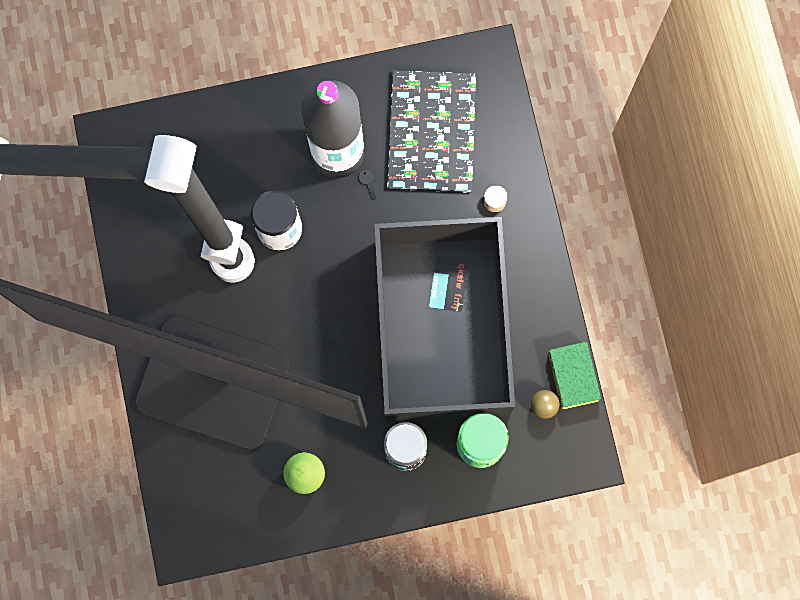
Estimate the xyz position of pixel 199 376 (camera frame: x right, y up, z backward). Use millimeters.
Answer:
(-324, -124, -2336)

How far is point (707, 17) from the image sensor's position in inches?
92.37

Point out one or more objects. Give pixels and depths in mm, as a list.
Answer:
- jar (482, 440): 2201 mm
- monitor (192, 390): 2331 mm

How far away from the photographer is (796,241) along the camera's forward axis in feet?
7.008

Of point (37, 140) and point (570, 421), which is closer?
point (570, 421)

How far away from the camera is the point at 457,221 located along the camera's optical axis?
2268 mm

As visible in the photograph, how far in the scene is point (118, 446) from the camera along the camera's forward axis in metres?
3.176

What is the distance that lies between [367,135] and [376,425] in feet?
1.598

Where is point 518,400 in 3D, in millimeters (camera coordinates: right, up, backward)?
(191, -162, -2334)

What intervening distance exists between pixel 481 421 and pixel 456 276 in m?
0.279

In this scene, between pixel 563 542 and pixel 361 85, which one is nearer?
pixel 361 85

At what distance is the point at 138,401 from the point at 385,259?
46.2 centimetres

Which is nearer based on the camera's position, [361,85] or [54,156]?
[54,156]

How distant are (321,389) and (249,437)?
476 millimetres

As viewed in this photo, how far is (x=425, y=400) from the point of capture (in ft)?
7.652

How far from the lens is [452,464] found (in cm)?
231.5

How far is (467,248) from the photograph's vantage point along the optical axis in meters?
2.380

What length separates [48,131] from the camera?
3.315 metres
